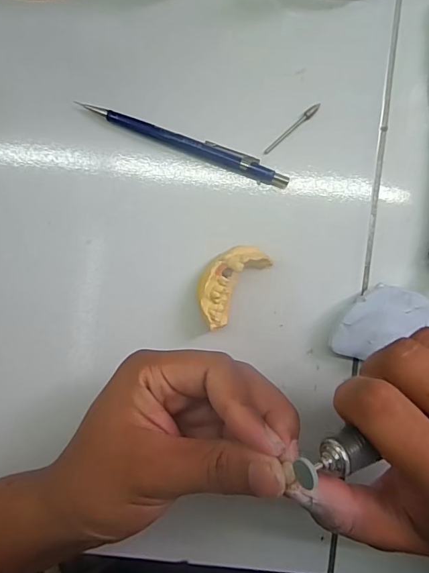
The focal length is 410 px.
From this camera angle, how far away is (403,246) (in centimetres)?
26.6

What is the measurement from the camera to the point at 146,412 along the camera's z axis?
187 mm

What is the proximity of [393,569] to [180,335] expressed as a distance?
0.748 feet

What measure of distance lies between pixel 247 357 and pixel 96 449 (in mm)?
118

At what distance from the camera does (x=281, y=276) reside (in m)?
0.272

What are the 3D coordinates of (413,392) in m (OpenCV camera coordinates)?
(0.082, 0.044, 0.166)

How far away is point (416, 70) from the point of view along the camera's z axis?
0.847 feet

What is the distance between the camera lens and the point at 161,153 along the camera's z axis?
10.54 inches

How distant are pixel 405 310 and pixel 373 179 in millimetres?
88

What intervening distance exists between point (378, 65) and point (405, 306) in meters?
0.156

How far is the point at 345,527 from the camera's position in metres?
0.164

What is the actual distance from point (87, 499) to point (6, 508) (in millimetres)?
50

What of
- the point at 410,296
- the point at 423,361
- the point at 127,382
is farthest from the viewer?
the point at 410,296

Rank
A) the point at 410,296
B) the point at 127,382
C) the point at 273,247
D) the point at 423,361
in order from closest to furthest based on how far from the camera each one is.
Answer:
1. the point at 423,361
2. the point at 127,382
3. the point at 410,296
4. the point at 273,247

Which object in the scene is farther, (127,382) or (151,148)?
(151,148)

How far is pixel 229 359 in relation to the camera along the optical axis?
19.0cm

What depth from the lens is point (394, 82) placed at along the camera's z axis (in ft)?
0.855

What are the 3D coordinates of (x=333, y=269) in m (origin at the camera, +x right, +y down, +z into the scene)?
(0.079, -0.011, 0.270)

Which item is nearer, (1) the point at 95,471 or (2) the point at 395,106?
(1) the point at 95,471

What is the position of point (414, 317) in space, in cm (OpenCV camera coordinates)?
(12.2, 1.9, 24.6)

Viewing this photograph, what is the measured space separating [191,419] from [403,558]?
0.215 meters

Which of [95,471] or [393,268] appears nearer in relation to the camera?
[95,471]

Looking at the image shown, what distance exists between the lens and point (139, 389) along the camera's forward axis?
188 millimetres
